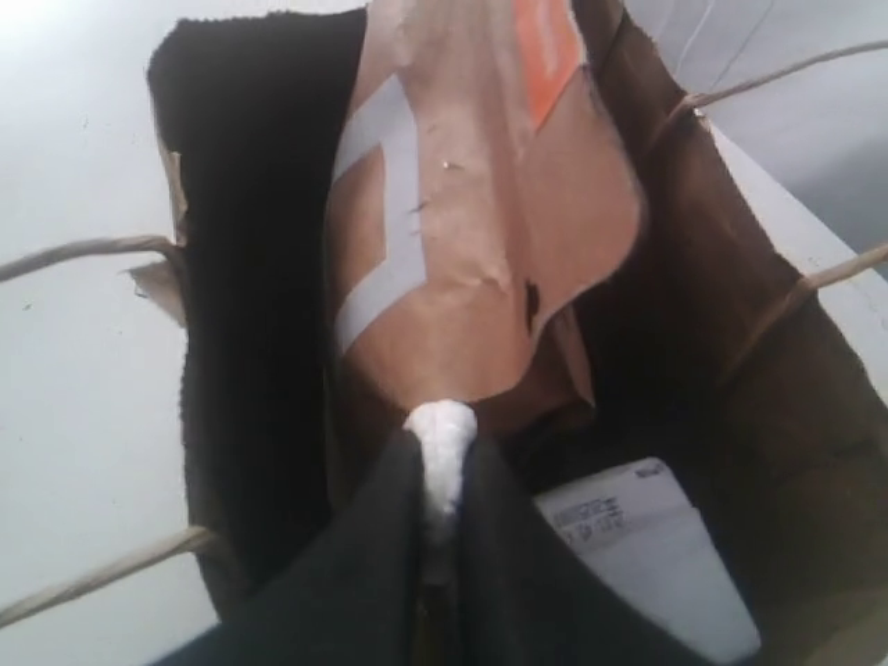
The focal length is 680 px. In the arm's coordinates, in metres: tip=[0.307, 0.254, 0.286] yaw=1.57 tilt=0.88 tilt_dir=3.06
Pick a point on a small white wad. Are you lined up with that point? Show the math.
Small white wad: pixel (441, 434)
Going straight down, the gripper lands at: (376, 623)
Error right in the picture ≈ -0.001 m
Error up in the picture ≈ 0.005 m
Picture right, in the arm's axes = (cos(yaw), sin(yaw)) = (cos(1.57), sin(1.57)) = (0.001, 1.000)
Picture up, in the arm's axes = (-sin(yaw), cos(yaw)) = (-1.000, 0.001)
Move = error right · picture right + error up · picture up = -0.001 · (0.001, 1.000) + 0.005 · (-1.000, 0.001) = (-0.005, -0.001) m
Goal = tip + move = (0.307, 0.254) + (-0.005, -0.001) = (0.302, 0.253) m
Distance to move = √((-0.005)² + (-0.001)²) = 0.005 m
Lined up (within 0.02 m)? 0.005 < 0.02, so yes
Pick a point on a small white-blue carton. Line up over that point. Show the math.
Small white-blue carton: pixel (638, 548)
Going straight down, the gripper lands at: (376, 623)
Error right in the picture ≈ 0.043 m
Error up in the picture ≈ -0.006 m (measured parallel to the ground, though from here the point appears above the landing spot)
Picture right, in the arm's axes = (cos(yaw), sin(yaw)) = (cos(1.57), sin(1.57)) = (0.001, 1.000)
Picture up, in the arm's axes = (-sin(yaw), cos(yaw)) = (-1.000, 0.001)
Move = error right · picture right + error up · picture up = 0.043 · (0.001, 1.000) + (-0.006) · (-1.000, 0.001) = (0.006, 0.043) m
Goal = tip + move = (0.307, 0.254) + (0.006, 0.043) = (0.313, 0.297) m
Distance to move = √(0.006² + 0.043²) = 0.043 m
Lined up to begin with (within 0.02 m)? 0.043 ≥ 0.02, so no
